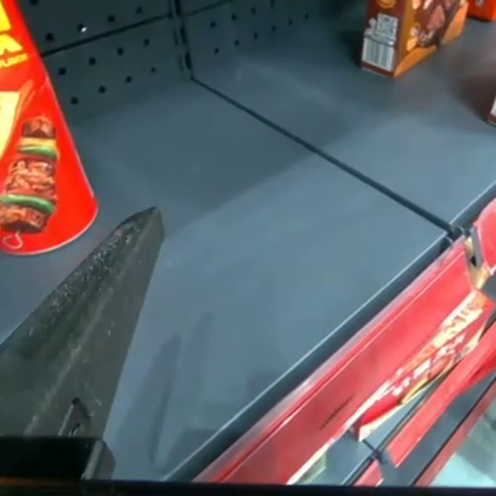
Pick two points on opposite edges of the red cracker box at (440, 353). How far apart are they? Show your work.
True size ≈ 24.1 cm
Edge pixels: (360, 438), (490, 301)
Apparent size = √((490 − 360)² + (438 − 301)²) = 189 px
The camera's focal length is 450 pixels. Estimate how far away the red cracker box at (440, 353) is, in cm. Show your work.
Distance = focal length × true size / apparent size = 450 × 24.1 / 189 = 57.4 cm
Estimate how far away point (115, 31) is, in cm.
35.1
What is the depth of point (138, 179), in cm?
29.6
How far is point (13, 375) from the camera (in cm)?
7.3
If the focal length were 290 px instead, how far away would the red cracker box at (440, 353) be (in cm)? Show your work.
Distance = focal length × true size / apparent size = 290 × 24.1 / 189 = 37.0 cm
